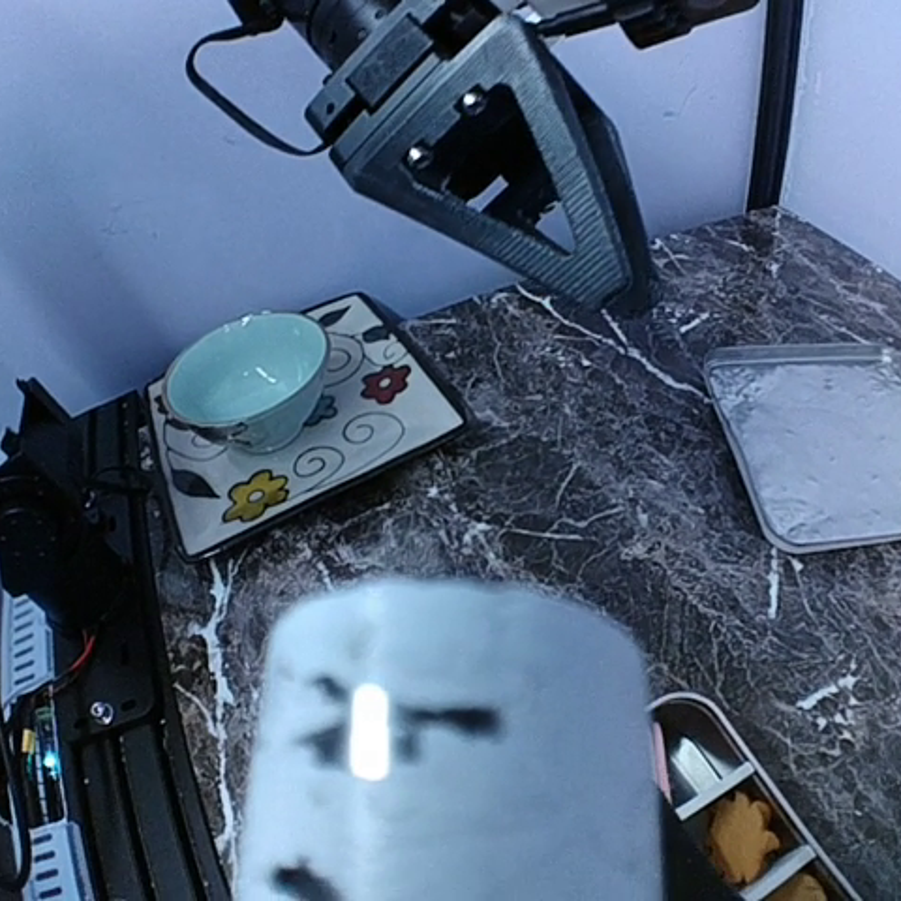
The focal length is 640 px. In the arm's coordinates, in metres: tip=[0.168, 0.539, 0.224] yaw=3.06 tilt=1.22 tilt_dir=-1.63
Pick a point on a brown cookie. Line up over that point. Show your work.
Brown cookie: at (749, 824)
Going straight down, the gripper lands at: (518, 890)
Gap right in the image ≈ 0.042 m
Gap up in the image ≈ -0.012 m, after correcting for the viewing angle (in raw pixels, the point is above the landing spot)
Image right, in the arm's axes = (cos(yaw), sin(yaw)) = (cos(3.06), sin(3.06)) = (-0.997, 0.082)
Image up, in the arm's axes = (-sin(yaw), cos(yaw)) = (-0.082, -0.997)
Move = gap right × image right + gap up × image up = 0.042 × (-0.997, 0.082) + (-0.012) × (-0.082, -0.997) = (-0.041, 0.015) m
New position = tip + move = (0.168, 0.539) + (-0.041, 0.015) = (0.127, 0.554) m
Length of the move = √((-0.041)² + 0.015²) = 0.044 m
Lined up already (within 0.02 m)? 0.044 ≥ 0.02, so no
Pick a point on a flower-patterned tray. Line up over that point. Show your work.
Flower-patterned tray: at (385, 408)
Going straight down, the gripper lands at: (518, 890)
Gap right in the image ≈ -0.086 m
Gap up in the image ≈ 0.311 m
Image right, in the arm's axes = (cos(yaw), sin(yaw)) = (cos(3.06), sin(3.06)) = (-0.997, 0.082)
Image up, in the arm's axes = (-sin(yaw), cos(yaw)) = (-0.082, -0.997)
Move = gap right × image right + gap up × image up = -0.086 × (-0.997, 0.082) + 0.311 × (-0.082, -0.997) = (0.060, -0.317) m
New position = tip + move = (0.168, 0.539) + (0.060, -0.317) = (0.228, 0.222) m
Length of the move = √(0.060² + (-0.317)²) = 0.323 m
Lined up already (within 0.02 m)? 0.323 ≥ 0.02, so no
